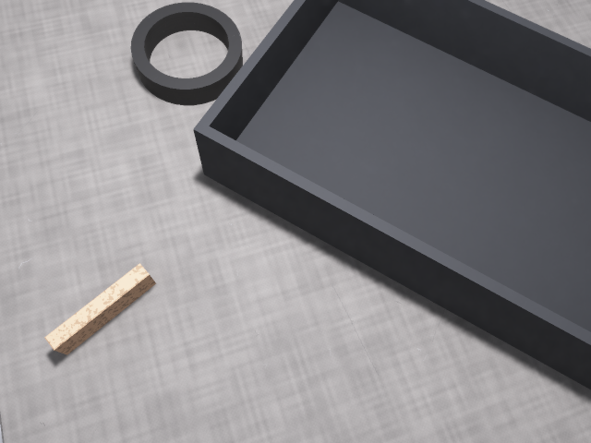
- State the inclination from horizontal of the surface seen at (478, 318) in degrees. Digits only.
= 90
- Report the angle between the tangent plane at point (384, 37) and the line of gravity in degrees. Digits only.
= 90
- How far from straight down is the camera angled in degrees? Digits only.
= 22
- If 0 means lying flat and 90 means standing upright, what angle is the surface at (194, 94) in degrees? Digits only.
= 90
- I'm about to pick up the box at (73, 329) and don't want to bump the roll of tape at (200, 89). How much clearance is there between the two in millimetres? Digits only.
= 160
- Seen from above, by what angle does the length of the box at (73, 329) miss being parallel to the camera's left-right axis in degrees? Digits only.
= 43
